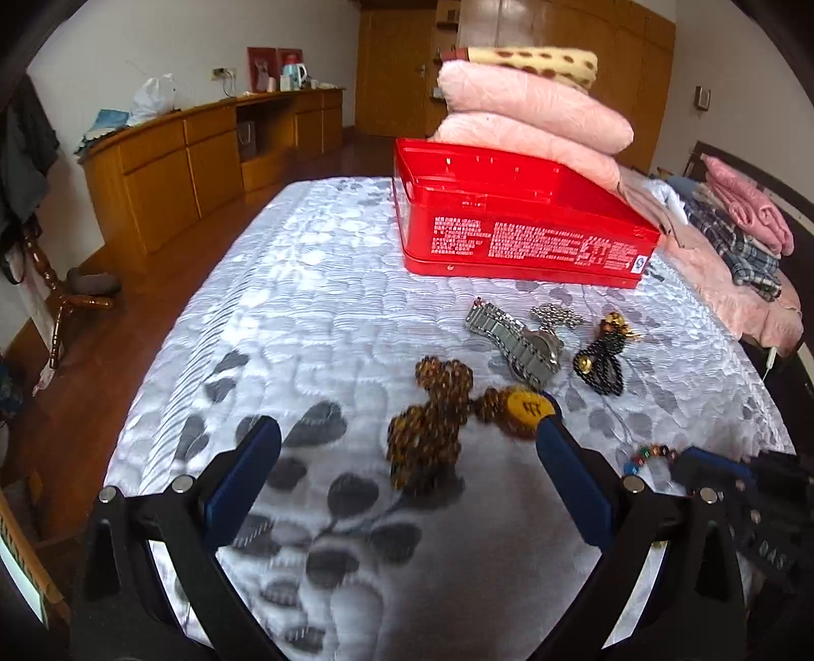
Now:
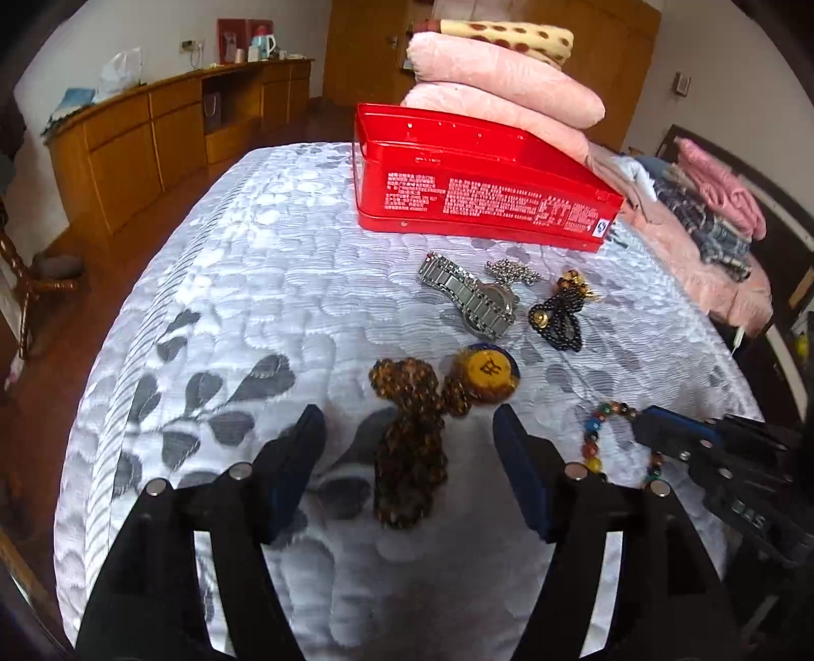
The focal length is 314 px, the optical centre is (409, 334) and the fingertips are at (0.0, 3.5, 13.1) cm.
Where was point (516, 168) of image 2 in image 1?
[557, 209]
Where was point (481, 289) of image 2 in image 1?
[526, 337]
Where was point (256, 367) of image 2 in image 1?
[307, 413]
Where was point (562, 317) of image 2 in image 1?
[605, 360]
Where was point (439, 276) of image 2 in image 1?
[485, 323]
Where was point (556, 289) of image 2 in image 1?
[599, 331]
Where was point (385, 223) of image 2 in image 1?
[431, 267]
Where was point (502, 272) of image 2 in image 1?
[547, 317]
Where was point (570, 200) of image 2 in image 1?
[609, 238]
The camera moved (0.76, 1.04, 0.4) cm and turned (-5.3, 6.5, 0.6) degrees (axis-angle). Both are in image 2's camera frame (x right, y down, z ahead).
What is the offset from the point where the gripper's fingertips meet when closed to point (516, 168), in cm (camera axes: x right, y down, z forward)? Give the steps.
Same point in image 1: (557, 209)
Lens distortion: too large to triangulate
Depth by eye ≈ 19.6 cm
Right of the camera ≈ 7.8 cm
Down from the camera ≈ -12.1 cm
Offset = (right, down, depth) - fingertips = (7.8, -12.1, 19.6) - (0.0, 3.5, 13.1) = (7.8, -15.6, 6.5) cm
Between the fingers? no
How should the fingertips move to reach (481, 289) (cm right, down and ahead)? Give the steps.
Same point in image 1: (526, 337)
Lens distortion: too large to triangulate
Depth by eye ≈ 17.2 cm
Right of the camera = (x - centre x) * depth / focal length = (481 - 409) * 17.2 / 314 = 3.9 cm
Down from the camera = (y - centre y) * depth / focal length = (289 - 334) * 17.2 / 314 = -2.5 cm
Offset = (right, down, depth) - fingertips = (3.9, -2.5, 17.2) - (0.0, 3.5, 13.1) = (3.9, -6.0, 4.1) cm
Between the fingers? no
